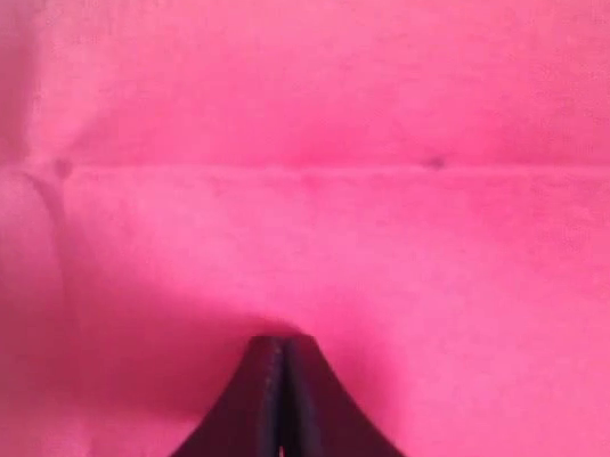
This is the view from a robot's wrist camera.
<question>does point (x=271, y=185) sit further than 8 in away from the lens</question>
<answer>no</answer>
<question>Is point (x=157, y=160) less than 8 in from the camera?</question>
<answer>yes</answer>
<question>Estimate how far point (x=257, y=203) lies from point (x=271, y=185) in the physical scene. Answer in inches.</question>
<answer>0.2 in</answer>
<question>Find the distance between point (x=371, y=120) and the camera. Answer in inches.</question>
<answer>4.2 in</answer>
